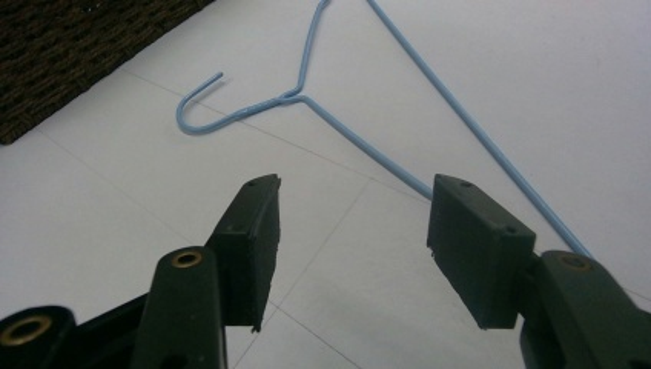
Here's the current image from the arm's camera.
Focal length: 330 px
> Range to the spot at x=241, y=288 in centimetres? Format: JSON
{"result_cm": 7.4}
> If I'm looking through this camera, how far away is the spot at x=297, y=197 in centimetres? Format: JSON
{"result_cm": 20.7}
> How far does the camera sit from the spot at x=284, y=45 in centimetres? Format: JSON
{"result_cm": 30.7}
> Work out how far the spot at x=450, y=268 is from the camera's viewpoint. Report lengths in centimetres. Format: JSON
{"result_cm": 9.1}
